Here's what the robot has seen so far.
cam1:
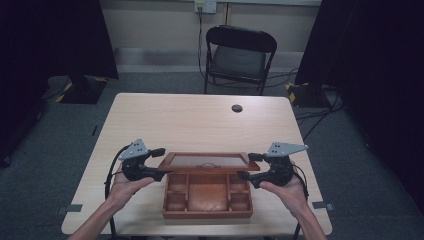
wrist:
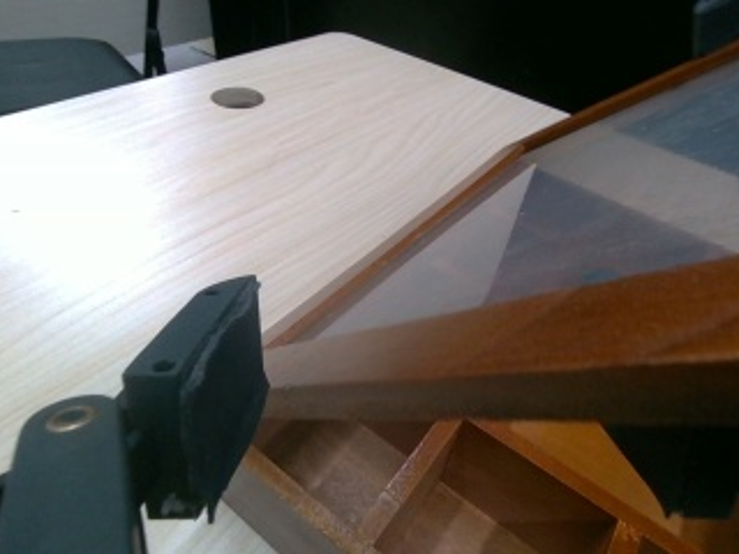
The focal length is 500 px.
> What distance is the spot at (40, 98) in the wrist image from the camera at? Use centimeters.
~91.0 cm
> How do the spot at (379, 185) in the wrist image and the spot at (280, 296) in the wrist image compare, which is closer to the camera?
the spot at (280, 296) in the wrist image
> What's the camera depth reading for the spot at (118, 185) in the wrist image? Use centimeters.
~35.2 cm
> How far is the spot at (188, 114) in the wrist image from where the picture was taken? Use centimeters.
~44.3 cm
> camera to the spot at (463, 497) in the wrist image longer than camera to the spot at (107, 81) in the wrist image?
no
